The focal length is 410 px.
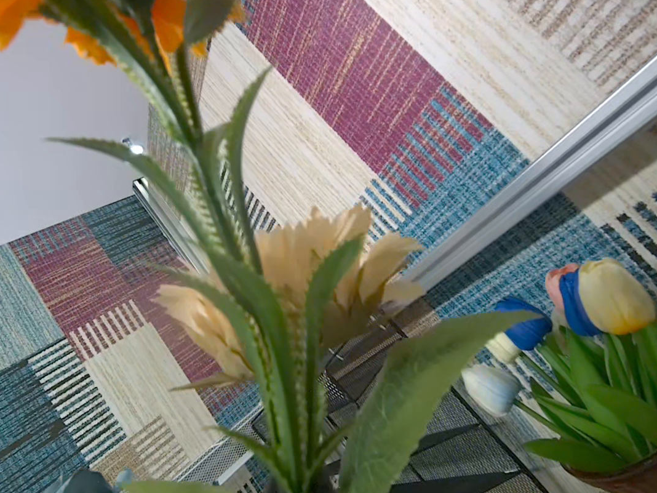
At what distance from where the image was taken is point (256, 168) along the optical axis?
2.123 ft

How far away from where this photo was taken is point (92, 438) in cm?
68.3

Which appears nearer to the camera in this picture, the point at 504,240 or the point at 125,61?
the point at 125,61

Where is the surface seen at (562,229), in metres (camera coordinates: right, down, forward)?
(0.224, -0.014, 0.423)

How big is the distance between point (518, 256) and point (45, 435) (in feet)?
2.493

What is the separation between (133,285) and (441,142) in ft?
2.237

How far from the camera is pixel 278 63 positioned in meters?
0.534

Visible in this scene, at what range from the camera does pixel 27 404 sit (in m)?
0.661

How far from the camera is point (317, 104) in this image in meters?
0.526

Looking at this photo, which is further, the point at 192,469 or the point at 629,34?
the point at 192,469

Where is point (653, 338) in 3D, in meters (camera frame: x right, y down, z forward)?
(0.211, 0.056, 0.287)

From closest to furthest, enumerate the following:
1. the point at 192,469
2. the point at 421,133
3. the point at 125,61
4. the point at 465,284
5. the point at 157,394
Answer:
1. the point at 125,61
2. the point at 421,133
3. the point at 465,284
4. the point at 192,469
5. the point at 157,394

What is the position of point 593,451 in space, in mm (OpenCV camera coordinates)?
(189, 138, 311)

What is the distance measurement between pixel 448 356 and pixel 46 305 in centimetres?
84.4

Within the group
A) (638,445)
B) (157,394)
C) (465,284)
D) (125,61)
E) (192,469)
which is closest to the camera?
(125,61)

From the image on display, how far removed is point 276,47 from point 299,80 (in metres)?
0.048

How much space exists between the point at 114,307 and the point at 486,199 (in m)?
0.712

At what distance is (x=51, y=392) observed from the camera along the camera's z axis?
2.253 ft

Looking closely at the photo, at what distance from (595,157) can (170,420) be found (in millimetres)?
750

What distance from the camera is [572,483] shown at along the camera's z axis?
0.524 metres

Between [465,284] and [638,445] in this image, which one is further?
[465,284]

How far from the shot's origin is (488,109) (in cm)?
41.2

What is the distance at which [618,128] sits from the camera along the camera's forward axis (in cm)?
31.5
